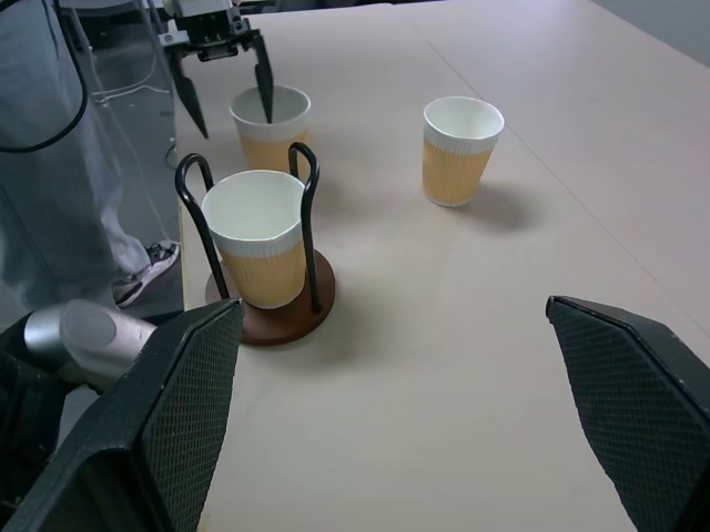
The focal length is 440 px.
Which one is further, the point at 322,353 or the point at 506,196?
the point at 506,196

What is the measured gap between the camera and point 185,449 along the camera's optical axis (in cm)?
6.9

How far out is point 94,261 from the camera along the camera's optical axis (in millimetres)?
895

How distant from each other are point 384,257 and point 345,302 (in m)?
0.061

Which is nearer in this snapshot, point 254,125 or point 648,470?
point 648,470

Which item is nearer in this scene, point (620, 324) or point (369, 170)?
point (620, 324)

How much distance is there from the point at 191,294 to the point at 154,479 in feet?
1.049

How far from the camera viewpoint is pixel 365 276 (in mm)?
381

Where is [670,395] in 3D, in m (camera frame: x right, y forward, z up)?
(0.048, 0.065, -0.019)

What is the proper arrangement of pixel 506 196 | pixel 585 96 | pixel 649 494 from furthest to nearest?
pixel 585 96
pixel 506 196
pixel 649 494

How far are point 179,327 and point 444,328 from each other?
291 mm

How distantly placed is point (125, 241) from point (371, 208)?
93.7 cm

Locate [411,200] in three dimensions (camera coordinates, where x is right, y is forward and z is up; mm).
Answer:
(63, 449, 68)

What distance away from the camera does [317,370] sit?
32.1 centimetres

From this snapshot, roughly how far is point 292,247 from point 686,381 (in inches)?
9.70

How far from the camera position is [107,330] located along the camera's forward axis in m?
0.464

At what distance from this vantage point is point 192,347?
7.4 centimetres

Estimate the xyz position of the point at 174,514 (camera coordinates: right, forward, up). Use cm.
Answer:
(-2.6, 6.5, -3.7)

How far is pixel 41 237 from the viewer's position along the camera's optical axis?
31.08 inches

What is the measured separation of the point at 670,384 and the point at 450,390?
10.15 inches

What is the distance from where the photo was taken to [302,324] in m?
0.337

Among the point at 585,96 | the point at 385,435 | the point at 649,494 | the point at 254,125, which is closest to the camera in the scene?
the point at 649,494

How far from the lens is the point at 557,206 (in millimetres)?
447
